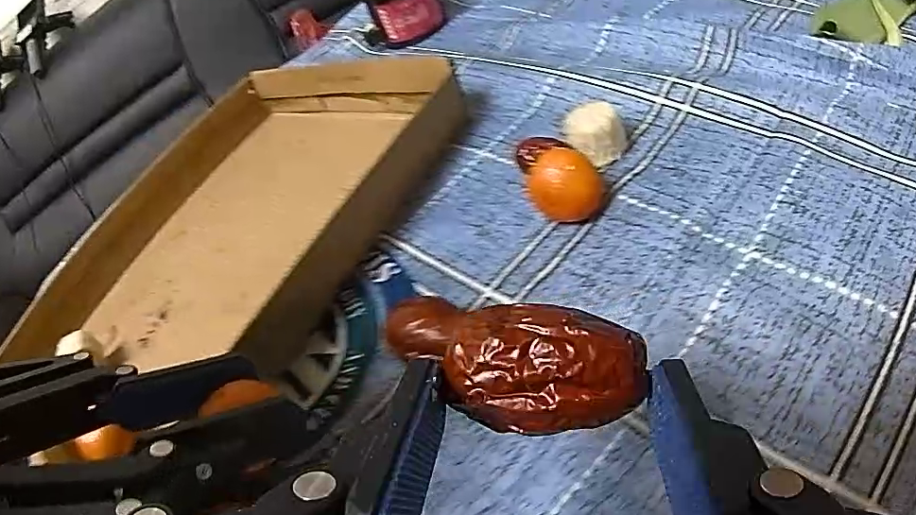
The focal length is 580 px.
Q: How wide do my fingers need to spread to hold the tangerine @ 561,181?
a) 34 millimetres
b) 24 millimetres
A: a
Q: What is the depth value of the tangerine @ 561,181?
a) 57 millimetres
b) 244 millimetres
c) 118 millimetres
d) 505 millimetres
A: b
